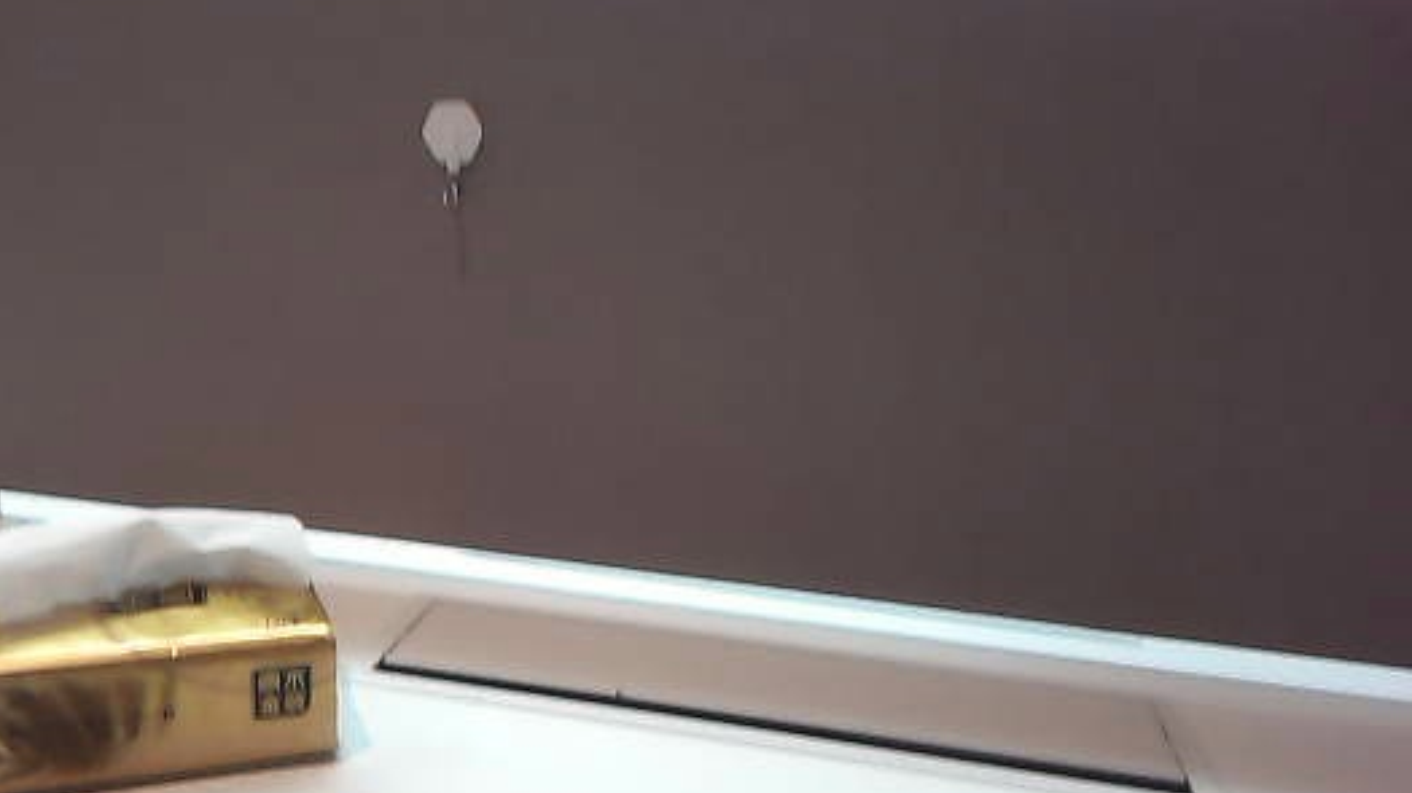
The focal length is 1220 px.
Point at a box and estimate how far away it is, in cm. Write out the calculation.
Pixel: (189, 678)
Edge pixels: (140, 590), (166, 777)
Size in the image = √((166 - 140)² + (777 - 590)²) = 189 px
Physical size ≈ 7.5 cm
Distance = focal length · physical size / size in the image = 1220 · 7.5 / 189 = 48.4 cm
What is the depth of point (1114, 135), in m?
0.557
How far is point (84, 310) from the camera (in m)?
0.707
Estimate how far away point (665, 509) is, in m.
0.667
